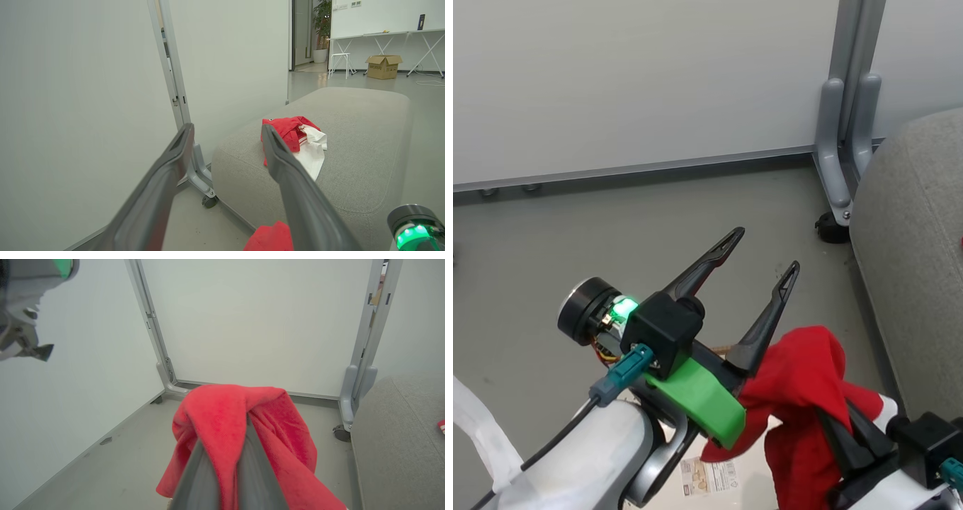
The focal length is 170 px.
Between the surface at (89, 311) and the surface at (109, 395), how much farther out is the latter (cm)? Answer in JSON.
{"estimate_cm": 10.9}
Estimate the real-world distance between the grey seat near (392, 441) and the surface at (84, 342). I need it in cm. Answer in JSON.
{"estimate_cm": 93.6}
Any idea how far the surface at (109, 395) is from the surface at (269, 301) (cm)? Answer in JSON.
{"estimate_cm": 78.4}
How far does the surface at (195, 325) sit from the surface at (317, 376) (cm)? Answer in JSON.
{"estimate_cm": 63.6}
How far apart, point to point, are the surface at (89, 311) and the surface at (335, 433) (cm)? Answer in JSON.
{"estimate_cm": 104.9}
Is the camera more than 10 cm away from the grey seat near (392, 441)? Answer in JSON.
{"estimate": true}
I'd like the distance from the camera to the surface at (317, 376). I need it in cm. Answer in JSON.
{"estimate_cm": 76.0}
Pick the nearer of the surface at (195, 325) and the surface at (335, 433). Answer in JSON.
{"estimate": "surface at (335, 433)"}
